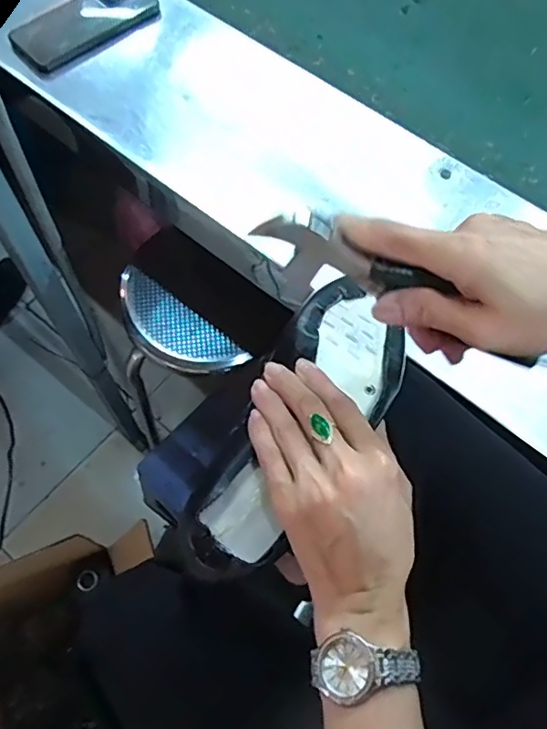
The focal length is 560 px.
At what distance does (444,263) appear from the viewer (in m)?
0.274

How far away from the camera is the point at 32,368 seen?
1.315 metres

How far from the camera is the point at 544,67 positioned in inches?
29.40

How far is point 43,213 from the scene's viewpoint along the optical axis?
1.982ft

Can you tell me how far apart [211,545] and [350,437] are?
0.097 meters

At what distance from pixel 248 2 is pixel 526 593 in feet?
2.492

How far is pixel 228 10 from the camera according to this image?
2.427ft

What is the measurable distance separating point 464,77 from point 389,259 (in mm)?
528

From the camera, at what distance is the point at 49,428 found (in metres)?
1.244

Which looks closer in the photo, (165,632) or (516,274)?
(516,274)

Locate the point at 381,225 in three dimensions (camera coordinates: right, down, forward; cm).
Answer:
(5.5, -7.1, 28.4)

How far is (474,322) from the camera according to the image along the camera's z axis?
0.896ft

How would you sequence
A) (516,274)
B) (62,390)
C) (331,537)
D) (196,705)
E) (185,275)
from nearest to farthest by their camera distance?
(516,274) → (331,537) → (196,705) → (185,275) → (62,390)

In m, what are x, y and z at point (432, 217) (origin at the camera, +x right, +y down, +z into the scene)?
(0.166, -0.154, 0.584)

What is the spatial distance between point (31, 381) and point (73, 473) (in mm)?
243

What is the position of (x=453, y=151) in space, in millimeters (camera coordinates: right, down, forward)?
(198, -233, 613)

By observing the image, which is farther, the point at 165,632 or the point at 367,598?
the point at 165,632

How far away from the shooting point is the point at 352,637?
0.908 ft

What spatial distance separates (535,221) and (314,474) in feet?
1.421

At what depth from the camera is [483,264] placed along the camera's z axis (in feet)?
0.864

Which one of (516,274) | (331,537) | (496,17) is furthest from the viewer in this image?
(496,17)

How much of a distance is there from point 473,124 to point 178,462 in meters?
0.700

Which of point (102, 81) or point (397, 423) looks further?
point (102, 81)
